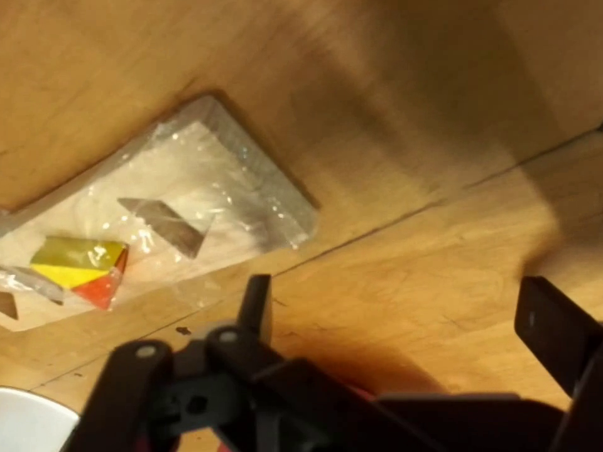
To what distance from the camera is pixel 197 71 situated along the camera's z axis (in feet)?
0.422

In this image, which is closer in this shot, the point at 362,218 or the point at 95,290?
the point at 362,218

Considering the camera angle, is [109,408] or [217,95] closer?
[109,408]

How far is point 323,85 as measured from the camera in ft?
0.404

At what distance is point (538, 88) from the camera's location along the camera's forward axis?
4.37 inches

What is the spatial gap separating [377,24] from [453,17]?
0.055 ft

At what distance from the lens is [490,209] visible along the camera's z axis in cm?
14.4

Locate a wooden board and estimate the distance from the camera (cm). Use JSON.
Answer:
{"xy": [99, 220], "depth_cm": 16.5}

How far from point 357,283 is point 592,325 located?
0.087m

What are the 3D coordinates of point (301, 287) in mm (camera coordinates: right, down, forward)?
(0, 27, 200)

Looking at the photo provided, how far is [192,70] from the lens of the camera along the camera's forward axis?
129 millimetres

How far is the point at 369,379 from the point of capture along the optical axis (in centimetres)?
25.7

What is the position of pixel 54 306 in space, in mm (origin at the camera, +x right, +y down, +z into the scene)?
(-122, 40, 229)

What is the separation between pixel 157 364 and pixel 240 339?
2.0 centimetres

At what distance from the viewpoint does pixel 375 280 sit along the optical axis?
0.608 feet

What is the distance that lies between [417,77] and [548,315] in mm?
82

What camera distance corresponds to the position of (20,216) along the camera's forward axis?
0.193 meters

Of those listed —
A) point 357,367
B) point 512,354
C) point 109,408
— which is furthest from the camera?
point 357,367
